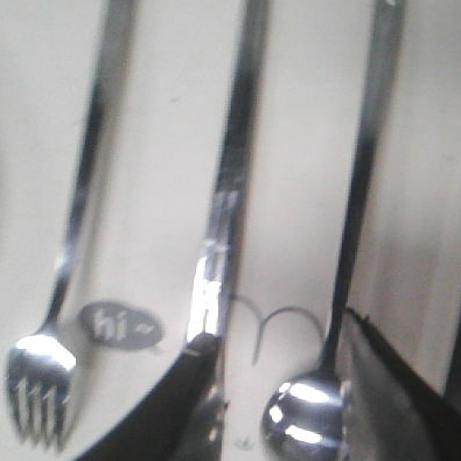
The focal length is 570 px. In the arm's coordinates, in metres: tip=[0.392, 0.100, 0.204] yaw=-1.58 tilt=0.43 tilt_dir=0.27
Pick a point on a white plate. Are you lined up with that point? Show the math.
White plate: at (13, 14)
Spot straight below the gripper: (318, 317)
Error right in the picture ≈ -0.105 m
Error up in the picture ≈ 0.110 m
Picture right, in the arm's axes = (cos(yaw), sin(yaw)) = (cos(-1.58), sin(-1.58)) = (-0.009, -1.000)
Picture up, in the arm's axes = (-sin(yaw), cos(yaw)) = (1.000, -0.009)
Move = error right × picture right + error up × picture up = -0.105 × (-0.009, -1.000) + 0.110 × (1.000, -0.009) = (0.111, 0.104) m
New position = tip + move = (0.392, 0.100) + (0.111, 0.104) = (0.503, 0.204) m
Distance to move = √(0.111² + 0.104²) = 0.152 m
Lined up (within 0.02 m)? 0.152 ≥ 0.02, so no
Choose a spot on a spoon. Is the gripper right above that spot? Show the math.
Spoon: at (300, 423)
Spot straight below the gripper: (318, 317)
Error right in the picture ≈ -0.008 m
Error up in the picture ≈ -0.037 m
Picture right, in the arm's axes = (cos(yaw), sin(yaw)) = (cos(-1.58), sin(-1.58)) = (-0.009, -1.000)
Picture up, in the arm's axes = (-sin(yaw), cos(yaw)) = (1.000, -0.009)
Move = error right × picture right + error up × picture up = -0.008 × (-0.009, -1.000) + (-0.037) × (1.000, -0.009) = (-0.037, 0.008) m
New position = tip + move = (0.392, 0.100) + (-0.037, 0.008) = (0.355, 0.108) m
Distance to move = √((-0.037)² + 0.008²) = 0.038 m
Lined up (within 0.02 m)? 0.038 ≥ 0.02, so no
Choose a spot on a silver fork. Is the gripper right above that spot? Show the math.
Silver fork: at (41, 362)
Spot straight below the gripper: (318, 317)
Error right in the picture ≈ -0.094 m
Error up in the picture ≈ -0.013 m
Picture right, in the arm's axes = (cos(yaw), sin(yaw)) = (cos(-1.58), sin(-1.58)) = (-0.009, -1.000)
Picture up, in the arm's axes = (-sin(yaw), cos(yaw)) = (1.000, -0.009)
Move = error right × picture right + error up × picture up = -0.094 × (-0.009, -1.000) + (-0.013) × (1.000, -0.009) = (-0.012, 0.094) m
New position = tip + move = (0.392, 0.100) + (-0.012, 0.094) = (0.380, 0.194) m
Distance to move = √((-0.012)² + 0.094²) = 0.095 m
Lined up (within 0.02 m)? 0.095 ≥ 0.02, so no
